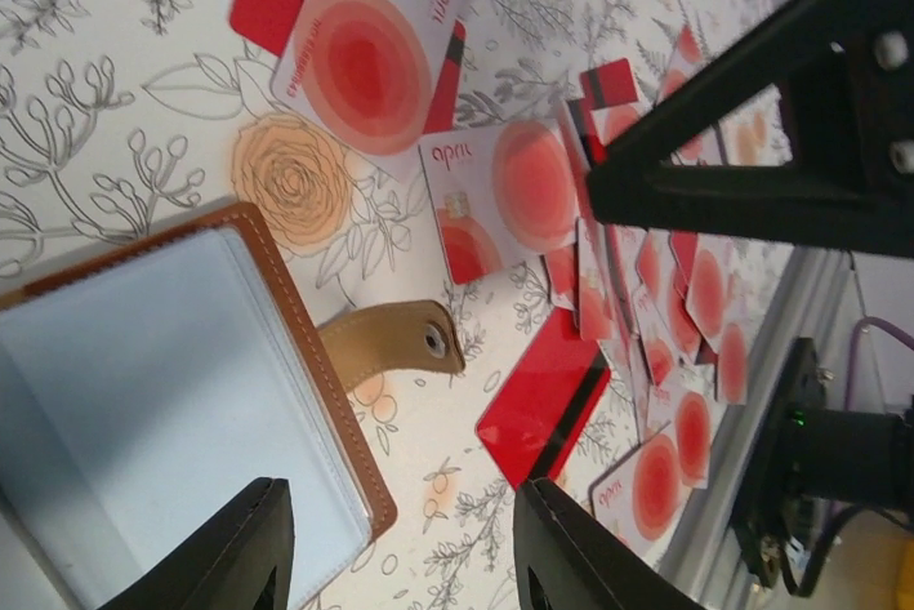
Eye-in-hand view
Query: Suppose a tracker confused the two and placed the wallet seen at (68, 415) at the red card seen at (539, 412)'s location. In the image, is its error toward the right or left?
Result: right
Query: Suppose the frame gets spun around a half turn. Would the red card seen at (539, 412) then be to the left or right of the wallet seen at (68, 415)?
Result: left
